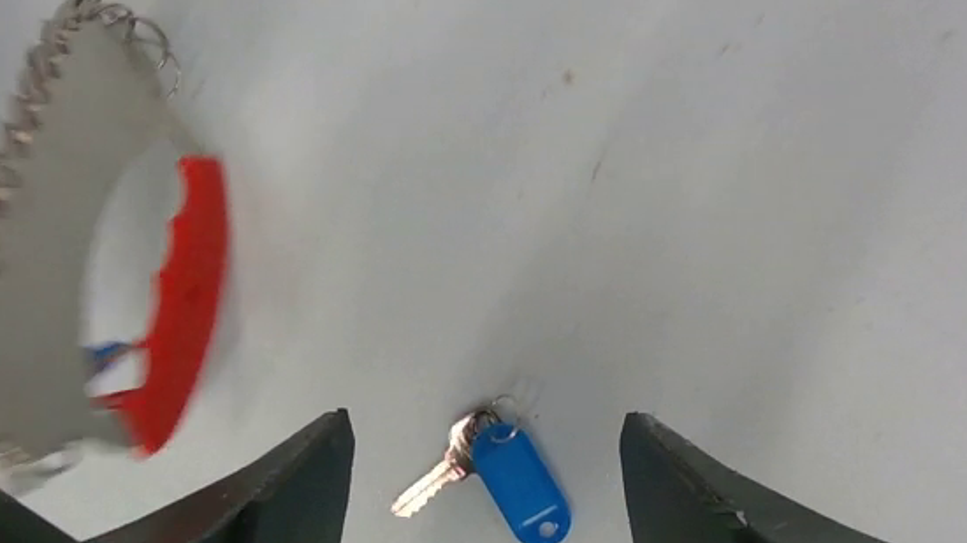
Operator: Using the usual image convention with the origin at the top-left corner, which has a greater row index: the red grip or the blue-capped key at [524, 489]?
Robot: The blue-capped key
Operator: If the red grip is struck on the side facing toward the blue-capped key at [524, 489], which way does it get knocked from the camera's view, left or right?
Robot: Left
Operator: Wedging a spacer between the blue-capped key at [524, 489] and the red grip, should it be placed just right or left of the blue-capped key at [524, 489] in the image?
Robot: Left
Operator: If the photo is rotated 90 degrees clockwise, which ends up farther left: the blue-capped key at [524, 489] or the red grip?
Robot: The blue-capped key
